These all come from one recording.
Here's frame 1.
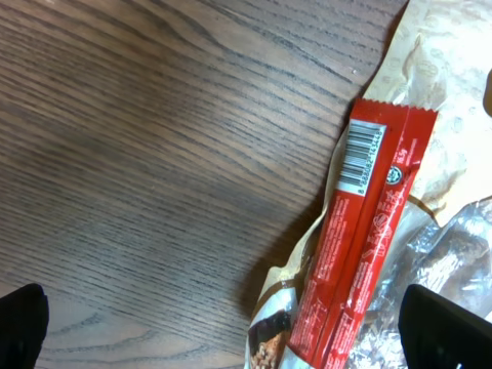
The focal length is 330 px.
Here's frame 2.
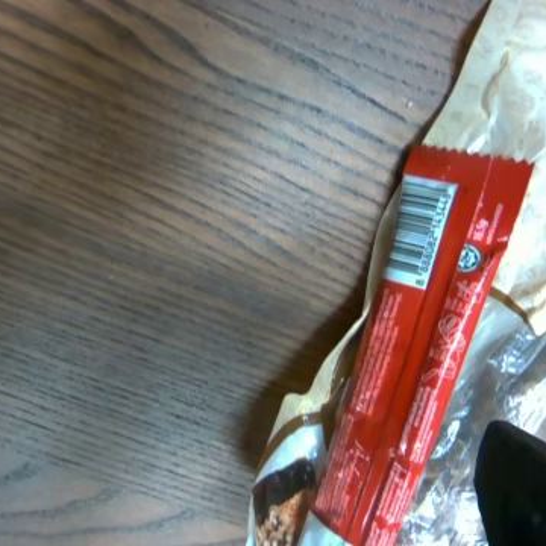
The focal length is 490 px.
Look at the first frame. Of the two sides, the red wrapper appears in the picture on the right.
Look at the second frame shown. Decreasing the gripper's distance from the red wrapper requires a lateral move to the right.
